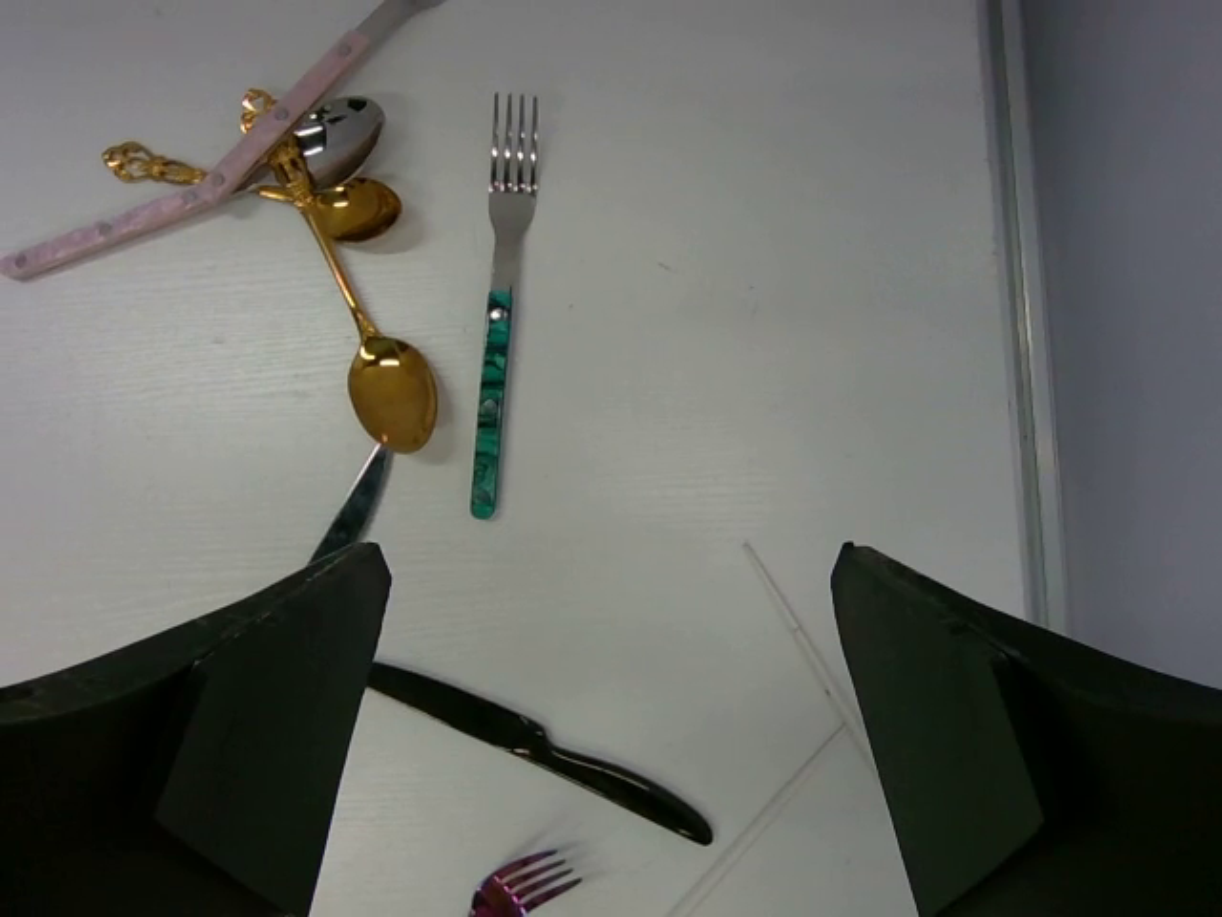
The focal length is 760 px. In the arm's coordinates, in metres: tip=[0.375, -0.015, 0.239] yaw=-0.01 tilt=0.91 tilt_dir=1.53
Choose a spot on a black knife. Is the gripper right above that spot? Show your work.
Black knife: at (485, 721)
Going straight down, the gripper lands at: (595, 522)
Offset right in the image: about -0.056 m
Offset up in the image: about -0.100 m
Image right, in the arm's axes = (cos(yaw), sin(yaw)) = (cos(-0.01), sin(-0.01)) = (1.000, -0.010)
Image up, in the arm's axes = (-sin(yaw), cos(yaw)) = (0.010, 1.000)
Move = offset right * image right + offset up * image up = -0.056 * (1.000, -0.010) + (-0.100) * (0.010, 1.000) = (-0.057, -0.099) m
Target = tip + move = (0.375, -0.015) + (-0.057, -0.099) = (0.318, -0.114) m
Distance to move = sqrt((-0.057)^2 + (-0.099)^2) = 0.114 m
Lined up (within 0.02 m)? 0.114 >= 0.02, so no
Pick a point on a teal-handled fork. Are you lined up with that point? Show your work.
Teal-handled fork: at (516, 157)
Going straight down, the gripper lands at: (595, 522)
Offset right in the image: about -0.039 m
Offset up in the image: about 0.189 m
Image right, in the arm's axes = (cos(yaw), sin(yaw)) = (cos(-0.01), sin(-0.01)) = (1.000, -0.010)
Image up, in the arm's axes = (-sin(yaw), cos(yaw)) = (0.010, 1.000)
Move = offset right * image right + offset up * image up = -0.039 * (1.000, -0.010) + 0.189 * (0.010, 1.000) = (-0.037, 0.189) m
Target = tip + move = (0.375, -0.015) + (-0.037, 0.189) = (0.338, 0.174) m
Distance to move = sqrt((-0.037)^2 + 0.189^2) = 0.193 m
Lined up (within 0.02 m)? 0.193 >= 0.02, so no
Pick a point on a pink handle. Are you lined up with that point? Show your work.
Pink handle: at (180, 205)
Going straight down, the gripper lands at: (595, 522)
Offset right in the image: about -0.210 m
Offset up in the image: about 0.163 m
Image right, in the arm's axes = (cos(yaw), sin(yaw)) = (cos(-0.01), sin(-0.01)) = (1.000, -0.010)
Image up, in the arm's axes = (-sin(yaw), cos(yaw)) = (0.010, 1.000)
Move = offset right * image right + offset up * image up = -0.210 * (1.000, -0.010) + 0.163 * (0.010, 1.000) = (-0.208, 0.165) m
Target = tip + move = (0.375, -0.015) + (-0.208, 0.165) = (0.167, 0.150) m
Distance to move = sqrt((-0.208)^2 + 0.165^2) = 0.265 m
Lined up (within 0.02 m)? 0.265 >= 0.02, so no
